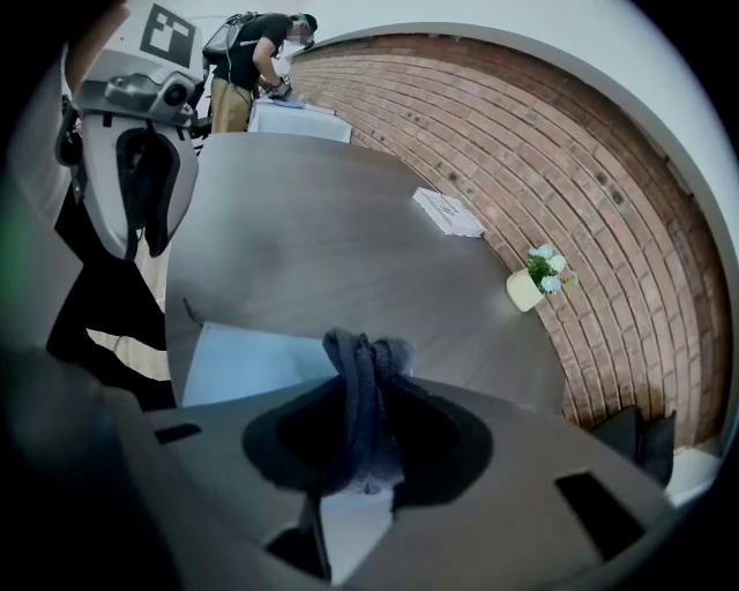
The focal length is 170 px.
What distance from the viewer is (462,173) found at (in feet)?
1.780

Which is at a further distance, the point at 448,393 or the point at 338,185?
the point at 338,185

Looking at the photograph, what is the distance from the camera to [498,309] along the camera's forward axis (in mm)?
347

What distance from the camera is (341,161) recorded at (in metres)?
0.445

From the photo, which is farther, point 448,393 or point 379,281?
point 379,281

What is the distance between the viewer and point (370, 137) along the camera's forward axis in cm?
83.0

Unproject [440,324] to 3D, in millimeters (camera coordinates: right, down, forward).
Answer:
(108, 48, 249)

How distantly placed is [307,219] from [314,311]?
0.159 metres

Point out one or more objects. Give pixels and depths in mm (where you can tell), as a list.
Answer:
- notebook [243, 363]: 125 mm
- small potted plant [528, 284]: 368 mm
- person [254, 58]
- cloth [360, 367]: 98 mm

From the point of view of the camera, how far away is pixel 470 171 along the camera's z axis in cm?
51.6

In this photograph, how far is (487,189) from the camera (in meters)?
0.492

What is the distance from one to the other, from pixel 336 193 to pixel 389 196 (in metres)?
0.154

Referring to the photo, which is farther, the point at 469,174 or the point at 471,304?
the point at 469,174

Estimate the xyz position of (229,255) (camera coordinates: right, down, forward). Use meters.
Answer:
(-0.169, -0.045, 0.176)

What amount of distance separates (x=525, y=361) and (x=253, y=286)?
521 millimetres

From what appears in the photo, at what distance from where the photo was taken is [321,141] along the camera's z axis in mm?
503

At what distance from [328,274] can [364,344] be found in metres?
0.136

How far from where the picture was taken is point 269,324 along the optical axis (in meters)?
0.159
